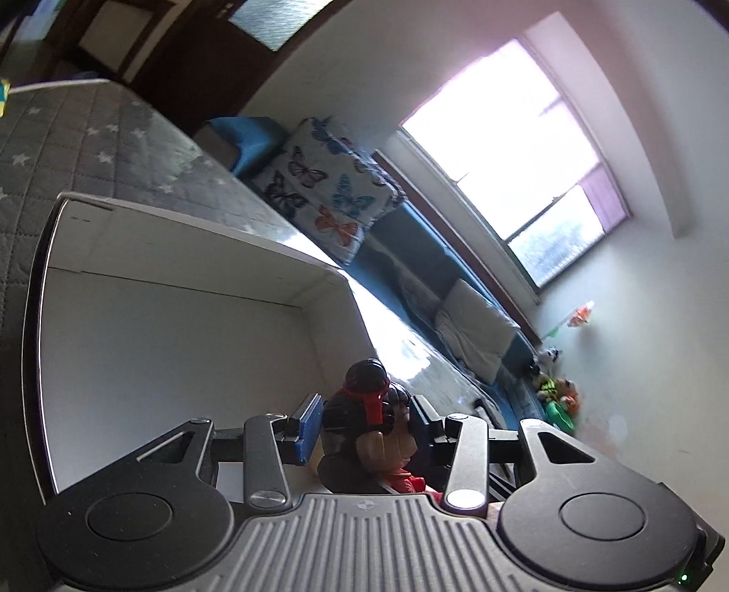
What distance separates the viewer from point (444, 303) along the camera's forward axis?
2139 millimetres

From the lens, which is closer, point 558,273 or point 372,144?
point 372,144

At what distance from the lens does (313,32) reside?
1.384 metres

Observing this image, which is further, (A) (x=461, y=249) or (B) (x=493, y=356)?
(A) (x=461, y=249)

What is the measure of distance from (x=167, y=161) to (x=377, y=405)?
0.466 metres

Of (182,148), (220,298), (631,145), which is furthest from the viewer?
(631,145)

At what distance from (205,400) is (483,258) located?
287.8cm

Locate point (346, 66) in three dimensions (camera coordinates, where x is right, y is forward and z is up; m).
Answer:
(-0.115, 1.522, 1.437)

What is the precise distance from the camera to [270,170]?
1427 millimetres

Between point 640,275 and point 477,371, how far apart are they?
176.1cm

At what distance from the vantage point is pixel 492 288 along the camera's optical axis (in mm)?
2636

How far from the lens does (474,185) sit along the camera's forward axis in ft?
8.607

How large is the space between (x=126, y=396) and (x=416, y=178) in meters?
2.628

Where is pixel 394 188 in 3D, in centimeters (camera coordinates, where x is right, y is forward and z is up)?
(14.4, 168.3, 70.2)

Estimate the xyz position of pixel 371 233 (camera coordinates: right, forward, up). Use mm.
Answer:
(23, 1907, 512)

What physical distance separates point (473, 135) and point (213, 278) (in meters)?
2.773

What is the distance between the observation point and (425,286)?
6.900 ft

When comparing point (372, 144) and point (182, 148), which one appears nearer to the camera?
point (182, 148)

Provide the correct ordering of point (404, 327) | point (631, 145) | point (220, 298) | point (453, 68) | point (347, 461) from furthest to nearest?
point (631, 145) > point (453, 68) > point (404, 327) > point (220, 298) > point (347, 461)

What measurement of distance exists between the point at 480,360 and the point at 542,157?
6.139ft

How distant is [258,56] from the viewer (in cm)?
157.0

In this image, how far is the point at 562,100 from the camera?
209.6 centimetres

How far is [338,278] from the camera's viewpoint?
0.337 metres
